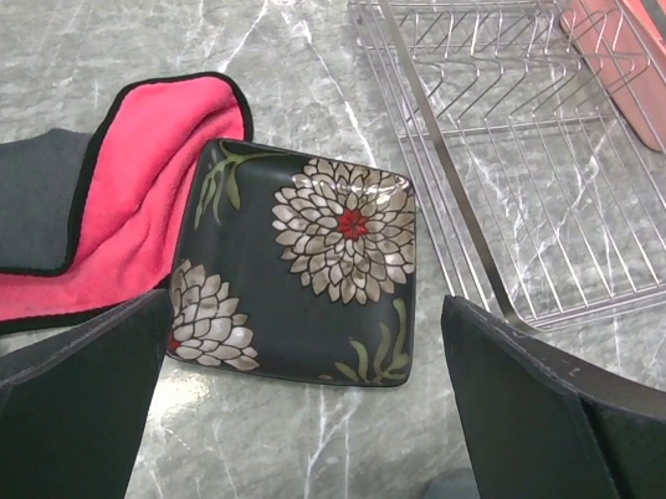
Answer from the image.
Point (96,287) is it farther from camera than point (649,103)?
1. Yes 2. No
2
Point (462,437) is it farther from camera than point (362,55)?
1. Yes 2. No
2
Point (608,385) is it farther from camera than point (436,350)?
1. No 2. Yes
1
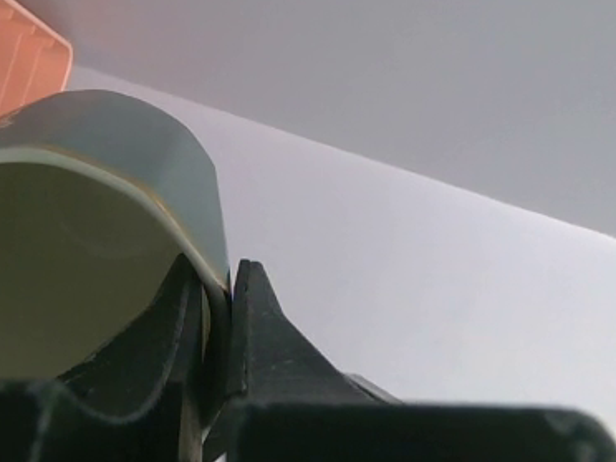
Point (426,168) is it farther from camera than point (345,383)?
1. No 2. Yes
2
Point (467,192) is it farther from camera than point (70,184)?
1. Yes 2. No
1
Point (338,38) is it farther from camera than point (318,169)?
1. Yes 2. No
2
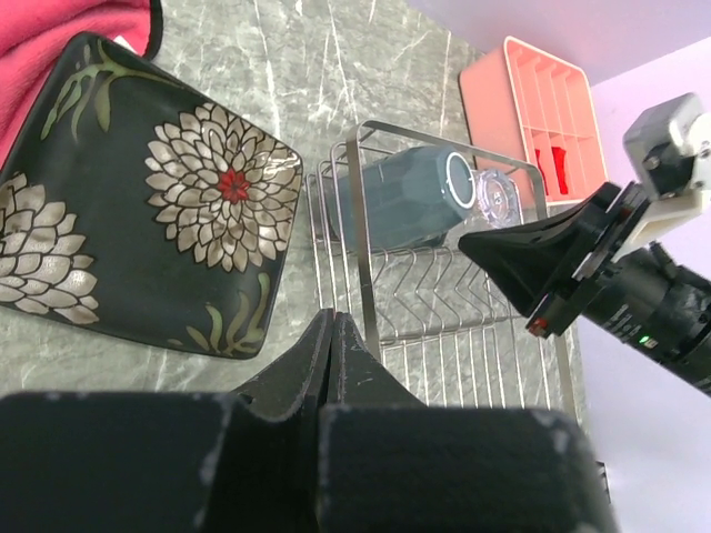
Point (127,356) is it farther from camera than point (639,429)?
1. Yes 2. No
2
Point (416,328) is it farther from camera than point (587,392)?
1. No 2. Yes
1
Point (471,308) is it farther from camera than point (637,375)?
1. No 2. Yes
1
